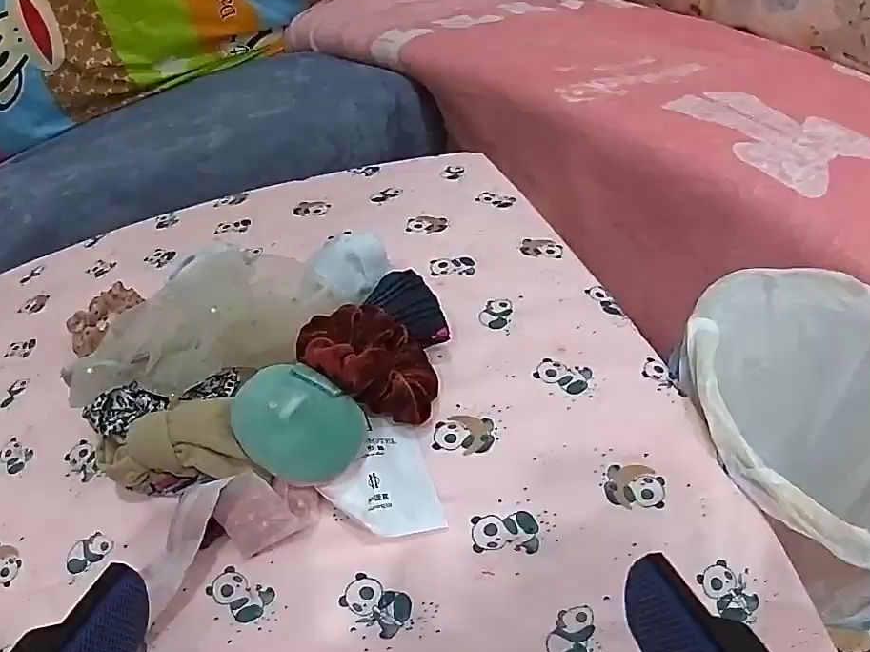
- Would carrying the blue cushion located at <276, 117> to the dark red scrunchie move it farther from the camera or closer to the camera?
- closer
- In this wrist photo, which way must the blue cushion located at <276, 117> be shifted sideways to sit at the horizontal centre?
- right
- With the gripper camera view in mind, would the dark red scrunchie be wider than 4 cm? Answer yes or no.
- yes
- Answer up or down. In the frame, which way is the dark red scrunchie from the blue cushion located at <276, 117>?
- down
